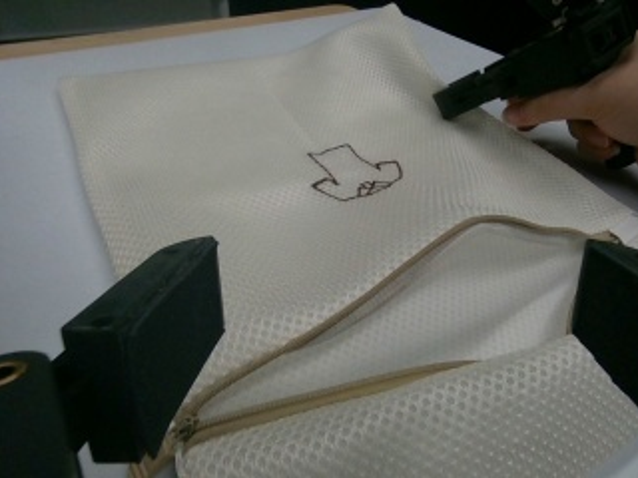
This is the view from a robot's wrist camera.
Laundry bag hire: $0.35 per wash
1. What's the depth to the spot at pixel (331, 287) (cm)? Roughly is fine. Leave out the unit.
20
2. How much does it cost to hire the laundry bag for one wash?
It costs $0.35 per wash.
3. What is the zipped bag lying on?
The bag is lying on a pale table.
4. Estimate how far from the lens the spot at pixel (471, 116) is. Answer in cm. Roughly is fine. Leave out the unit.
35
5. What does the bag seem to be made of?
Mesh fabric
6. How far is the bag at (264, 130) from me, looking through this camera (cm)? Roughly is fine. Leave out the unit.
31
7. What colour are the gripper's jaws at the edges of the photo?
The gripper's jaws are black.
